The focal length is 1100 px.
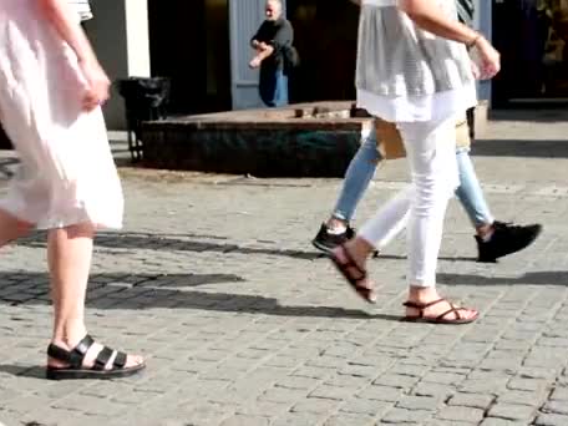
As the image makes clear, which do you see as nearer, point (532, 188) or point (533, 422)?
point (533, 422)

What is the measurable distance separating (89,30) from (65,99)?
13.0 meters

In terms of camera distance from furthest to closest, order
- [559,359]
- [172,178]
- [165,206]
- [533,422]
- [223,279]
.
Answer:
[172,178]
[165,206]
[223,279]
[559,359]
[533,422]

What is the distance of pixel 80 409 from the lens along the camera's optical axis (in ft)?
12.1

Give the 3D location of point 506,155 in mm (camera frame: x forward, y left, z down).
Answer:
(12090, -2450, -638)

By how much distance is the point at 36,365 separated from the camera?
13.9 feet

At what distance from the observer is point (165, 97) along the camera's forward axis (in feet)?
40.6

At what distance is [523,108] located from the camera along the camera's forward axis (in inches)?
796

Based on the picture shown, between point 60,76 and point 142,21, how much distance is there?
1298 centimetres

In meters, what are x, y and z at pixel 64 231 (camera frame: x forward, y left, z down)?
(3.90, 0.77, 0.06)

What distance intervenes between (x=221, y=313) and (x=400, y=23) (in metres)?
1.53

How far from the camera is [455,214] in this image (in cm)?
790

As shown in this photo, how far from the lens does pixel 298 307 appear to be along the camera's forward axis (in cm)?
514

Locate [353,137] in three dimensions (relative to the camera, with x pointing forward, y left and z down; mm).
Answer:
(9799, -615, -671)

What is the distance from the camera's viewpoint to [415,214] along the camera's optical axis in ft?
15.6

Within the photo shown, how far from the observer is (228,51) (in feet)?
72.4

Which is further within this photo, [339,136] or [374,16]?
[339,136]

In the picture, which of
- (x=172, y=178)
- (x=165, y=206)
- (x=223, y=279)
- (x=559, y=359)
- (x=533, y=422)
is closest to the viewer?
(x=533, y=422)

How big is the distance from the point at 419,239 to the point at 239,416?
1467 millimetres

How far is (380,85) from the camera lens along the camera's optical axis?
4701 millimetres

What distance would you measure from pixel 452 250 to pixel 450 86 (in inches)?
79.3

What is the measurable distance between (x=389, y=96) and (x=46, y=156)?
1523 millimetres

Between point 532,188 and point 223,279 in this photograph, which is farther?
point 532,188
